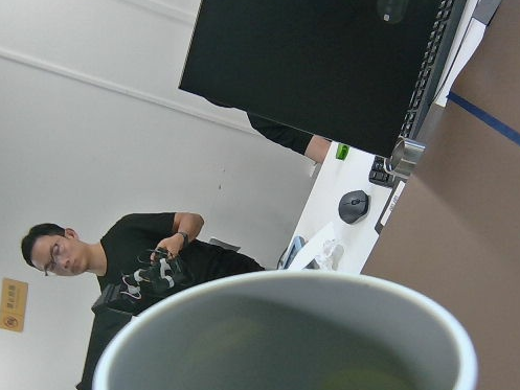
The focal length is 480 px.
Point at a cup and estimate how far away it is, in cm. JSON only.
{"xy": [209, 382], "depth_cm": 13.8}
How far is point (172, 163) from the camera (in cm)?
266.2
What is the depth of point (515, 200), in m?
0.484
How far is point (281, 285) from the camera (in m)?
0.139
